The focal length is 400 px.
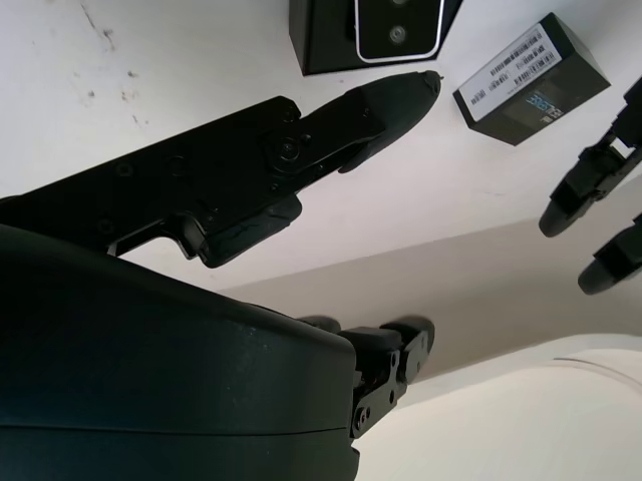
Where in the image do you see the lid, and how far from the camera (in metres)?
[530, 80], 0.300 metres

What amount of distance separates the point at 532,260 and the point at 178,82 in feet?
3.517

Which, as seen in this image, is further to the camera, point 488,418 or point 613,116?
point 488,418

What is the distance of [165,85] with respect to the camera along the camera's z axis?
0.853ft

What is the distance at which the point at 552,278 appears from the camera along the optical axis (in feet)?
3.536

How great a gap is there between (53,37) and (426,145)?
1.101 feet

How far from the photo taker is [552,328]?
1.043 metres

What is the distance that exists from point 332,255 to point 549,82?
0.461 metres

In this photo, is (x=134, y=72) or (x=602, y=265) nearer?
(x=134, y=72)

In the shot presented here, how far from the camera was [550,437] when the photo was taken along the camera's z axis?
894mm

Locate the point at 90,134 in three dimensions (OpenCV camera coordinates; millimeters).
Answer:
(-173, -77, 283)

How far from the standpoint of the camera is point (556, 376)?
933mm

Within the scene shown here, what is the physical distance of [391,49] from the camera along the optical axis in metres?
0.200

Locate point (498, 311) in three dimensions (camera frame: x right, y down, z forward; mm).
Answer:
(459, 190, 1070)

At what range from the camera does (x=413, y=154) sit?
43.9 centimetres

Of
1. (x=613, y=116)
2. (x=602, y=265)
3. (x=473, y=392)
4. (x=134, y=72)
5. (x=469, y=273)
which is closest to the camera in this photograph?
(x=134, y=72)

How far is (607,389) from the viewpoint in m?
0.968

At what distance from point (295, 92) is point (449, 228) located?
0.521 meters
